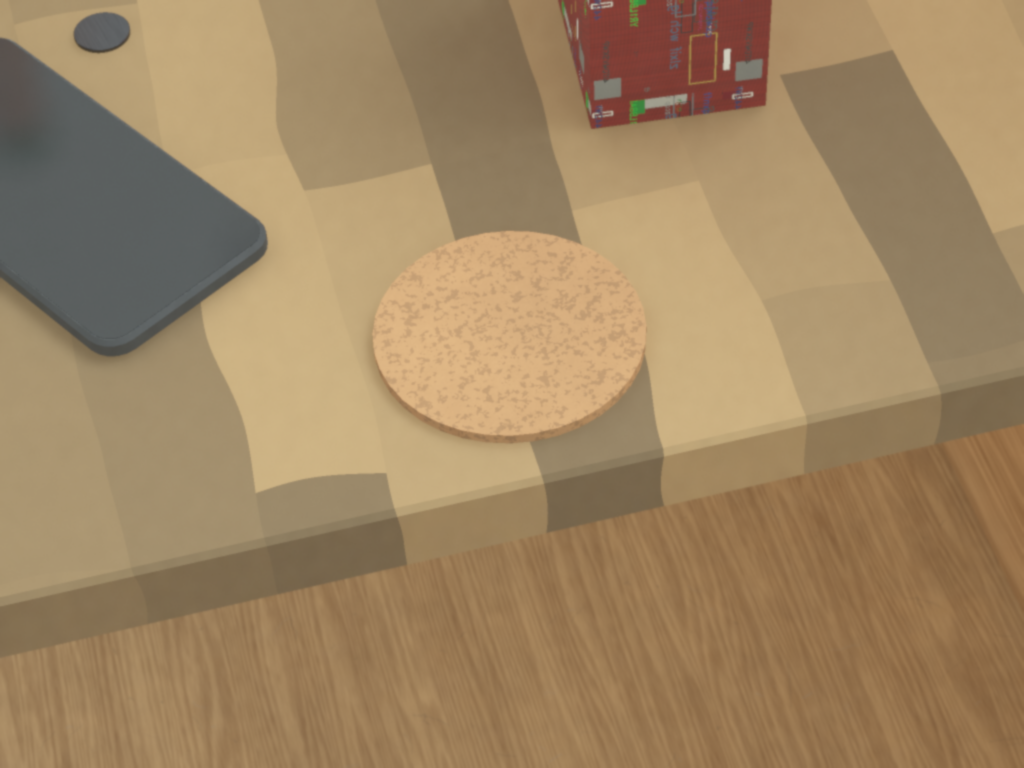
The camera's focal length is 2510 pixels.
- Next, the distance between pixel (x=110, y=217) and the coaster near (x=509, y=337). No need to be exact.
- 149 mm.
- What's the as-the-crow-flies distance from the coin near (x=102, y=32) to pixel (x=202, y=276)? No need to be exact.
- 141 mm.
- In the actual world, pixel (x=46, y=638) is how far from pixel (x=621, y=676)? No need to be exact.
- 910 mm.
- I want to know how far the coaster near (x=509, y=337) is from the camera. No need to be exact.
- 829 mm.
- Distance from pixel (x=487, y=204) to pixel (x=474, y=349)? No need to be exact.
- 71 mm.
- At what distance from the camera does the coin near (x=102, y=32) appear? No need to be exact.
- 938 mm.
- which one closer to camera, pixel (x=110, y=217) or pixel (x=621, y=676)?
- Pixel (x=110, y=217).
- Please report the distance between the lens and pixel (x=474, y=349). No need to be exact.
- 826 mm.
